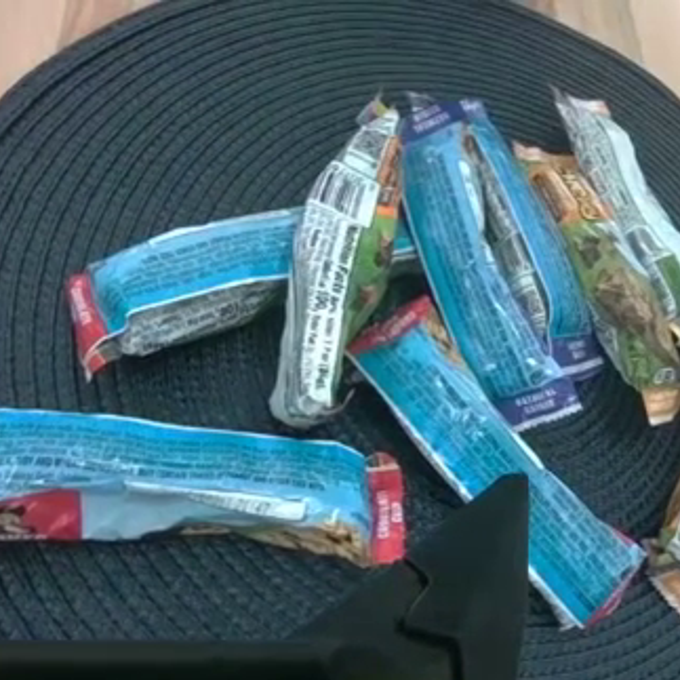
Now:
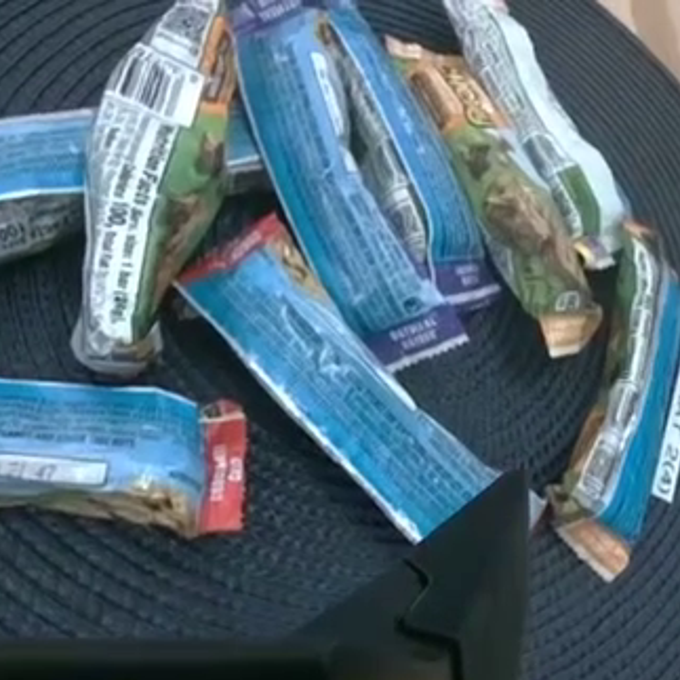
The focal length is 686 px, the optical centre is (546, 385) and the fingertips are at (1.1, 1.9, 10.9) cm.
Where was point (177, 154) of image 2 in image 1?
[361, 250]
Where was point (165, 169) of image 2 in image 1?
[353, 263]
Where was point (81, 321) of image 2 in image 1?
[283, 384]
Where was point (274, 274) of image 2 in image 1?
[428, 349]
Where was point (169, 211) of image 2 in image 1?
[356, 297]
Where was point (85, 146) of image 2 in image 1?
[291, 243]
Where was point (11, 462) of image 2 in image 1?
[239, 498]
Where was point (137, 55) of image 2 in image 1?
[333, 170]
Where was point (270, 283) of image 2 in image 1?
[425, 356]
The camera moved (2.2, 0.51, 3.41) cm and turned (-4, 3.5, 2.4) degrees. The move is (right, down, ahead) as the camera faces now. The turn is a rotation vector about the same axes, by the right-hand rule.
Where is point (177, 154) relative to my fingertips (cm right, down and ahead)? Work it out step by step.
Same point in image 1: (361, 250)
Lens distortion: small
Corrected for the turn = (361, 250) rotated by (4, -3.5, -2.4) degrees = (305, 205)
Shift in x = 305 - 177 = 128 px
Pixels from centre = 305 - 546 = -241 px
Depth = (focal length * move right - pixels from centre * move ahead) / shift = (686 * 2.2 - (-241) * 3.41) / 128 = (1509.2 - (-821.81)) / 128 = 2331.01 / 128 = 18.2 cm
Right of the camera = (x - centre x) * depth / focal length = (177 - 546) * 18.2 / 686 = -9.8 cm
Down from the camera = (y - centre y) * depth / focal length = (154 - 385) * 18.2 / 686 = -6.1 cm
Offset = (right, down, depth) - fingertips = (-9.8, -6.1, 18.2) - (1.1, 1.9, 10.9) = (-10.9, -8.0, 7.3) cm
Between the fingers? no
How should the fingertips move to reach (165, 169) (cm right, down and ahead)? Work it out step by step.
Same point in image 1: (353, 263)
Lens distortion: small
Corrected for the turn = (353, 263) rotated by (4, -3.5, -2.4) degrees = (297, 219)
Shift in x = 297 - 165 = 132 px
Pixels from centre = 297 - 546 = -249 px
Depth = (focal length * move right - pixels from centre * move ahead) / shift = (686 * 2.2 - (-249) * 3.41) / 132 = (1509.2 - (-849.09)) / 132 = 2358.29 / 132 = 17.9 cm
Right of the camera ~ -10.1 cm
Down from the camera ~ -5.7 cm
Offset = (right, down, depth) - fingertips = (-10.1, -5.7, 17.9) - (1.1, 1.9, 10.9) = (-11.2, -7.6, 7.0) cm
Between the fingers? no
